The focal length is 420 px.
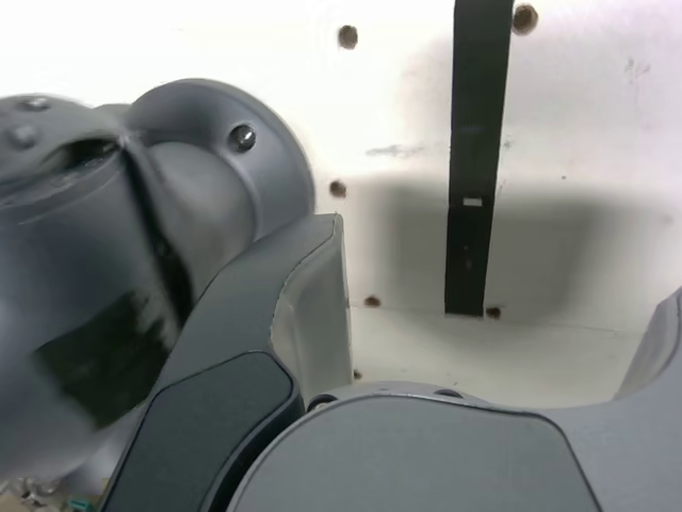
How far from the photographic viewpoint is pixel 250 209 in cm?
18.9

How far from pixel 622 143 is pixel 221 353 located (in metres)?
0.17

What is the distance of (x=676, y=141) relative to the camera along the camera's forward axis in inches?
6.04

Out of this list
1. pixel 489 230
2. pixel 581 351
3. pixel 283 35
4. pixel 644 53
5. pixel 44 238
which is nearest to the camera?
pixel 44 238

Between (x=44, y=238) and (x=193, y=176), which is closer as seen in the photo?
(x=44, y=238)

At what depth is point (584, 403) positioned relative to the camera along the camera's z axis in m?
0.24

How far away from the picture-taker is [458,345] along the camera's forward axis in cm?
23.8

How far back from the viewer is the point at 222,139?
18.0 cm

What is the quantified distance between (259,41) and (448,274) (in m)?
0.14

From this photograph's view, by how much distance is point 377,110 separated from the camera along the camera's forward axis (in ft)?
0.58

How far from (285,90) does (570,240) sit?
14.3cm

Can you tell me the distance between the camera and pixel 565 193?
0.572 feet

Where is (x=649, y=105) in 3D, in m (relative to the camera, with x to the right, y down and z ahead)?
(0.113, -0.055, 0.149)

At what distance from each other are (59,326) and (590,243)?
0.20 metres

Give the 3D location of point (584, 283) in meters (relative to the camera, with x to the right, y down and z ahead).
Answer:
(0.117, 0.013, 0.195)

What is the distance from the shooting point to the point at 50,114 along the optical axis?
109 mm

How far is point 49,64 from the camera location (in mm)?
205

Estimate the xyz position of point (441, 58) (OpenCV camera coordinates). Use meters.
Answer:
(0.040, -0.076, 0.159)

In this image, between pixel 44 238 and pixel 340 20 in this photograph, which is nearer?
pixel 44 238

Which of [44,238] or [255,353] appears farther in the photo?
[44,238]

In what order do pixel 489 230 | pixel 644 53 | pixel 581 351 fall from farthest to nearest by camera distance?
1. pixel 581 351
2. pixel 489 230
3. pixel 644 53

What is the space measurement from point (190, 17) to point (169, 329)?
0.430ft
